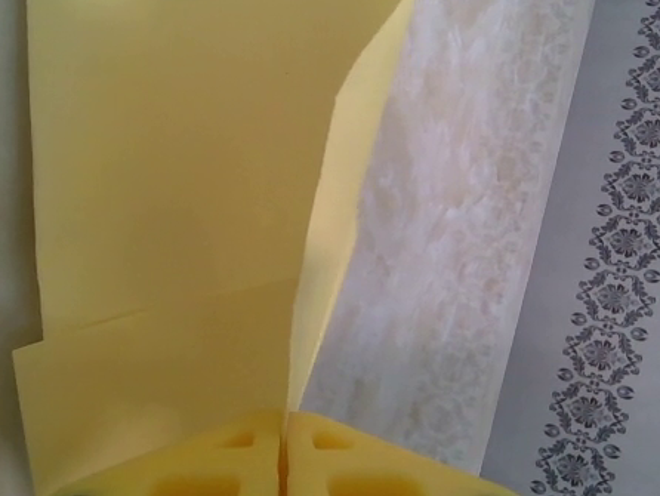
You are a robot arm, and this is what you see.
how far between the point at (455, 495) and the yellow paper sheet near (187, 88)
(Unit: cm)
roughly 8.0 centimeters
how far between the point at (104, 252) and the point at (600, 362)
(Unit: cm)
roughly 61.7 centimeters
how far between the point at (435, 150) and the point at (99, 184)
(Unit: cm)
roughly 18.3 centimeters
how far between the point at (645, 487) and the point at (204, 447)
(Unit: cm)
roughly 63.8 centimeters
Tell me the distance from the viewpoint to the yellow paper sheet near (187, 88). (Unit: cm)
roughly 10.6 centimeters
